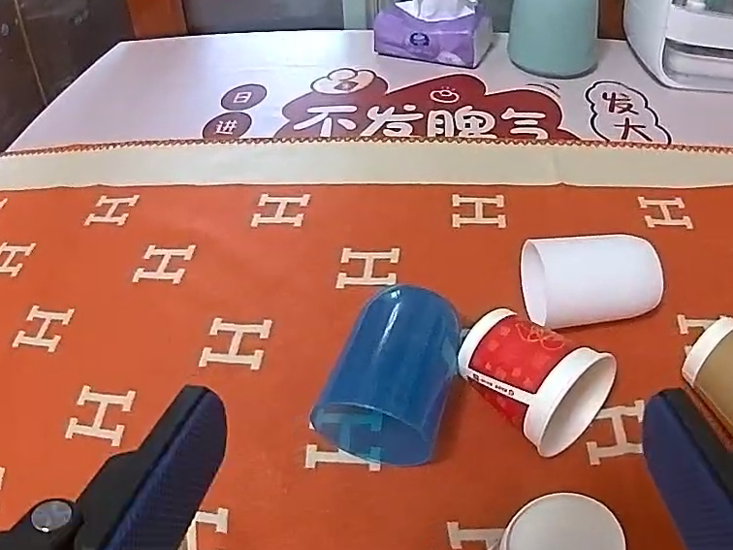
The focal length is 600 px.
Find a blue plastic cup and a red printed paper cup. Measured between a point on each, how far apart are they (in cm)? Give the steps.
Blue plastic cup: pixel (379, 408), depth ≈ 31.5 cm
Red printed paper cup: pixel (546, 382), depth ≈ 32.7 cm
Gap across the image ≈ 9.4 cm
Depth gap = 32.7 − 31.5 = 1.2 cm
Distance = √(gap across the image² + depth gap²) = √(9.4² + 1.2²) = 9.5 cm
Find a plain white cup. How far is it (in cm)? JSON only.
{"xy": [578, 281], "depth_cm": 40.5}
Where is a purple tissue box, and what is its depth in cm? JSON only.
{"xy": [460, 41], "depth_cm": 74.4}
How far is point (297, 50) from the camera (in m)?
0.806
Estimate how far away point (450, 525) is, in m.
0.321
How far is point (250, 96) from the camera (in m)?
0.703
